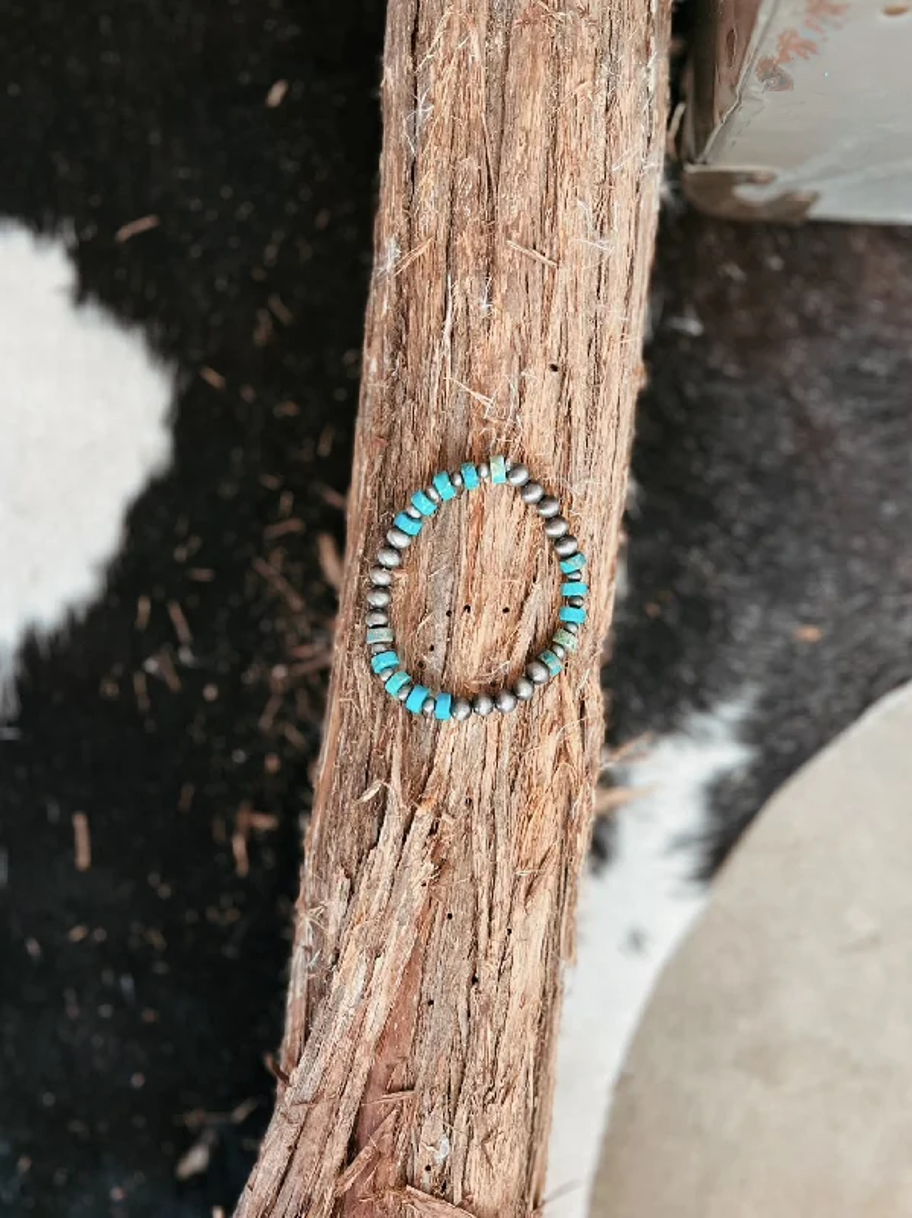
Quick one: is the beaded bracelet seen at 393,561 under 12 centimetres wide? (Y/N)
Y

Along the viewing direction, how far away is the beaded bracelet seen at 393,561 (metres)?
The distance between the lens and the beaded bracelet seen at 393,561 is 0.357 metres.

